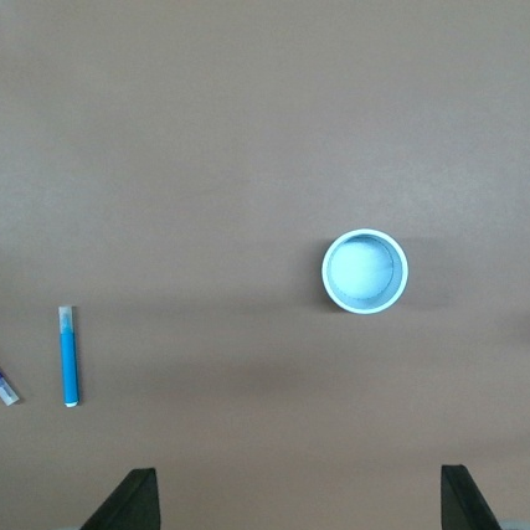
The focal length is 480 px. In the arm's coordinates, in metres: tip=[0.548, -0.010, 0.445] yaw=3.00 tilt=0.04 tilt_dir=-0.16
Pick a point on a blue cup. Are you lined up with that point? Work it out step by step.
Blue cup: pixel (365, 271)
Where the gripper would land: (334, 306)
Offset right in the picture ≈ 0.039 m
Offset up in the picture ≈ 0.045 m
Picture right, in the arm's axes = (cos(yaw), sin(yaw)) = (cos(3.00), sin(3.00)) = (-0.990, 0.141)
Picture up, in the arm's axes = (-sin(yaw), cos(yaw)) = (-0.141, -0.990)
Move = offset right × picture right + offset up × picture up = 0.039 × (-0.990, 0.141) + 0.045 × (-0.141, -0.990) = (-0.045, -0.039) m
Target = tip + move = (0.548, -0.010) + (-0.045, -0.039) = (0.503, -0.049) m
Distance to move = √((-0.045)² + (-0.039)²) = 0.060 m
Lined up (within 0.02 m)? 0.060 ≥ 0.02, so no
